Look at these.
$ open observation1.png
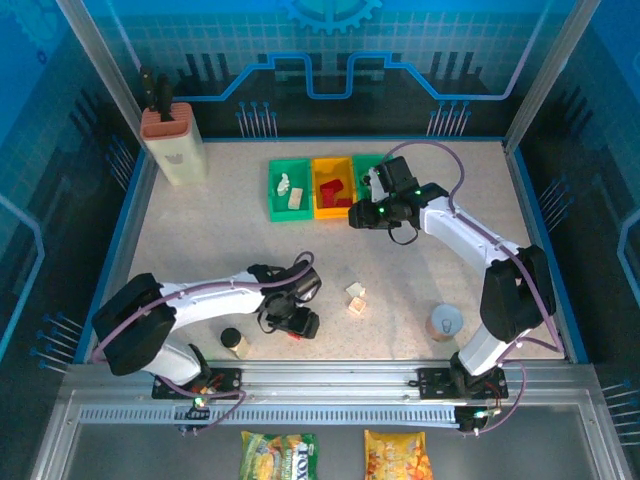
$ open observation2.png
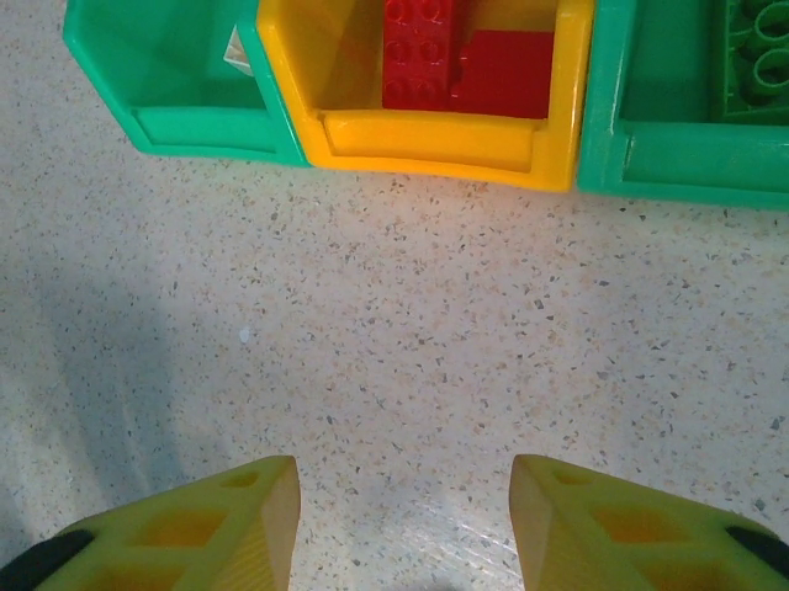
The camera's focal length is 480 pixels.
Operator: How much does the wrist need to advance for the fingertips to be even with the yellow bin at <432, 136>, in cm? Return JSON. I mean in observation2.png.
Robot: {"estimate_cm": 13.3}
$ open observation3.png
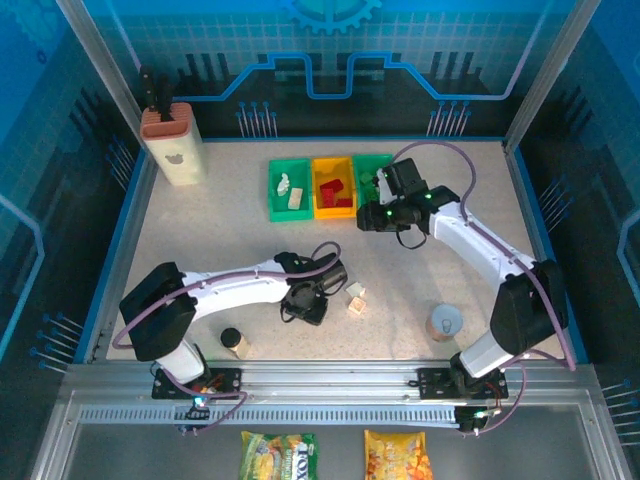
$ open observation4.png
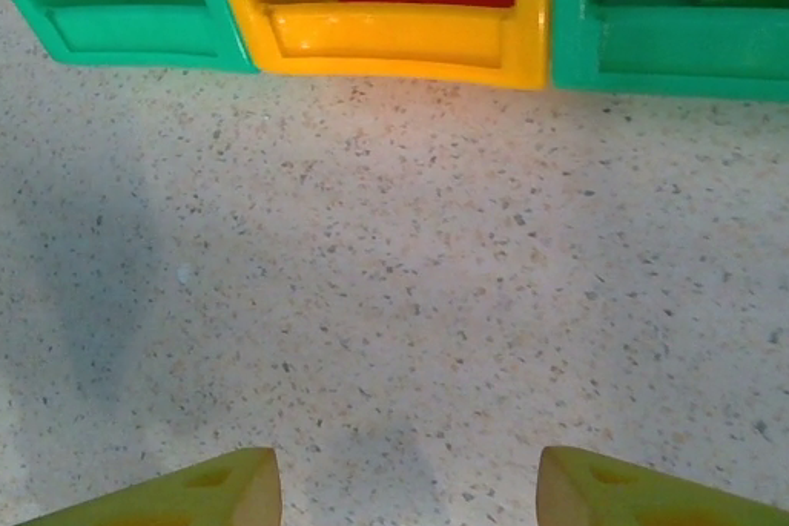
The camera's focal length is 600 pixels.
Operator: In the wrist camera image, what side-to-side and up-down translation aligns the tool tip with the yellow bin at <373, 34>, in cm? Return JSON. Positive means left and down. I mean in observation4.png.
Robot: {"left_cm": 1.1, "down_cm": -4.7}
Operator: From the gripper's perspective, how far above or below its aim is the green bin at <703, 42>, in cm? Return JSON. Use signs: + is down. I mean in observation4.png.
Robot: {"down_cm": -5.0}
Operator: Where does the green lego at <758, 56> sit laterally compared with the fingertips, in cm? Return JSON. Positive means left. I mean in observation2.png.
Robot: {"left_cm": -12.5}
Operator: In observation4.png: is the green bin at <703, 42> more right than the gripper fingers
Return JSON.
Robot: {"estimate": true}
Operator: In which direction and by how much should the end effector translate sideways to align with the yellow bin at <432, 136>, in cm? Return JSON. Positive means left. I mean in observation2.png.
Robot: {"left_cm": -1.2}
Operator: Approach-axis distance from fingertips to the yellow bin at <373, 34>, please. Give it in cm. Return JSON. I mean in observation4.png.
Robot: {"estimate_cm": 16.4}
